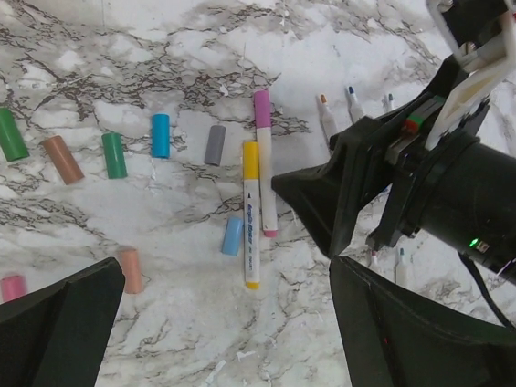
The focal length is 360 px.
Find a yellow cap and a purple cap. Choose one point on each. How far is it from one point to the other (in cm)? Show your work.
Yellow cap: at (250, 147), depth ≈ 29.2 cm
Purple cap: at (262, 96), depth ≈ 29.3 cm
Gap in the image plane ≈ 4.3 cm
Depth gap = 29.3 - 29.2 = 0.1 cm
Total distance = √(gap in the image plane² + depth gap²) = √(4.3² + 0.1²) = 4.3 cm
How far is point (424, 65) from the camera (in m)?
0.40
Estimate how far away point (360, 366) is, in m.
0.12
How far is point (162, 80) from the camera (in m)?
0.26
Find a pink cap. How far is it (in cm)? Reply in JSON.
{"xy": [13, 286], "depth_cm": 22.0}
